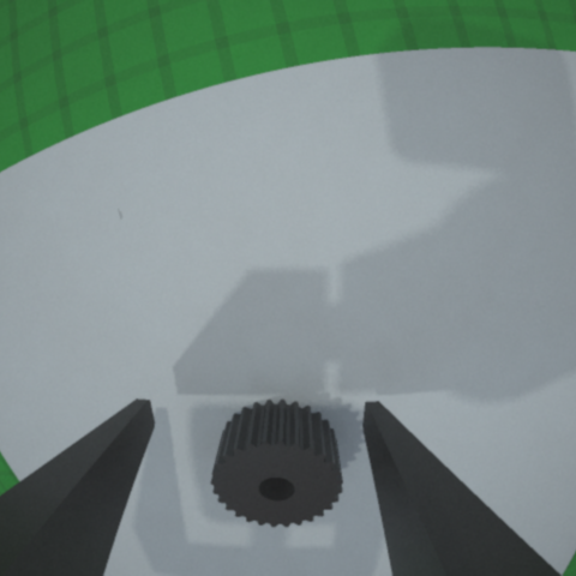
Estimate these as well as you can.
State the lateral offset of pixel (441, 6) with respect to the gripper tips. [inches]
right 2.1 in
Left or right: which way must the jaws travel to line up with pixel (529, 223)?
right
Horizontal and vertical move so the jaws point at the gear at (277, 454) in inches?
right 0.3 in / down 0.3 in
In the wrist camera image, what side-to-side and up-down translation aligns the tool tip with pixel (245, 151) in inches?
left 0.1 in / up 2.9 in
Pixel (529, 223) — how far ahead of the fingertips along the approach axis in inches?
~0.5 in
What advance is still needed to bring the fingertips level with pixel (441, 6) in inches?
~0.5 in
